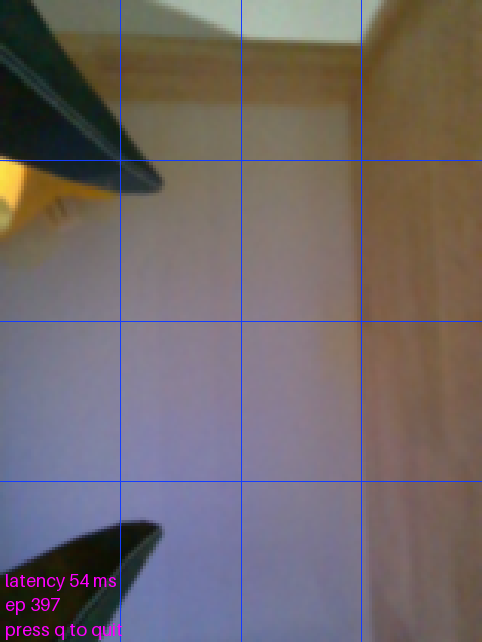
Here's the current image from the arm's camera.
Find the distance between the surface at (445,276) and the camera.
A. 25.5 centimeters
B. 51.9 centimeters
A

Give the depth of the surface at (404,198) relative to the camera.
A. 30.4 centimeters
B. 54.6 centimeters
A

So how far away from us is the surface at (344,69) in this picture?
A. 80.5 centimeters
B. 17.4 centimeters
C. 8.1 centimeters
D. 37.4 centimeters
D

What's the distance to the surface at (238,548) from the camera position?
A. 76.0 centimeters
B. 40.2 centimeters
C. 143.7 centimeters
B

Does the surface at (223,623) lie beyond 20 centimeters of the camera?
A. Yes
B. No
A

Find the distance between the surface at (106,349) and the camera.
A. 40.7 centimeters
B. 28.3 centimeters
A

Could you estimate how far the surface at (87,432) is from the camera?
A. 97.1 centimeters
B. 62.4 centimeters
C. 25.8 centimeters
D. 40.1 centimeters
D

